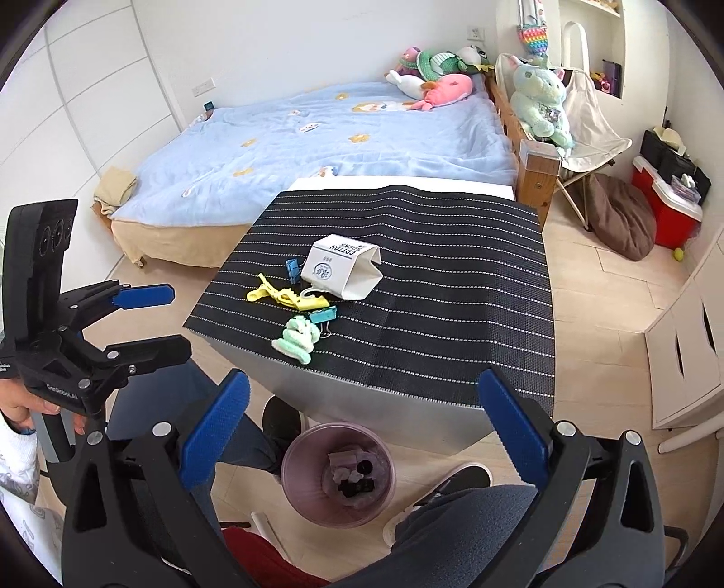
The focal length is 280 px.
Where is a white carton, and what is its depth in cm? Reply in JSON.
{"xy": [340, 268], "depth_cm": 25.9}
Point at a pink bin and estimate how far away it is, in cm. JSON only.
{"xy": [305, 460], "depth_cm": 50.1}
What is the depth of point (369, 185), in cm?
43.1
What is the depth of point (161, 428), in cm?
6.2
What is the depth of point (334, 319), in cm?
27.7
